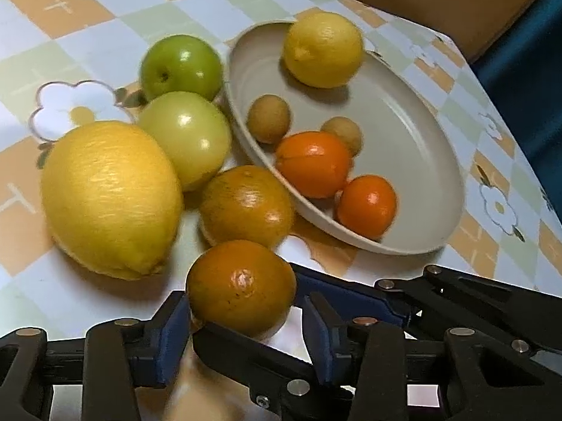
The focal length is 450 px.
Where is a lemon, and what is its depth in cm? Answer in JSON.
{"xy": [112, 204], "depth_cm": 15.3}
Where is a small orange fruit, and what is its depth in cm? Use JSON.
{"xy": [368, 201], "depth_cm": 24.1}
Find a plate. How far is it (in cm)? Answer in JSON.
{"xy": [409, 150], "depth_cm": 33.7}
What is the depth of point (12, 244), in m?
0.173
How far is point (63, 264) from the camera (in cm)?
18.0
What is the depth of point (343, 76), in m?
0.302
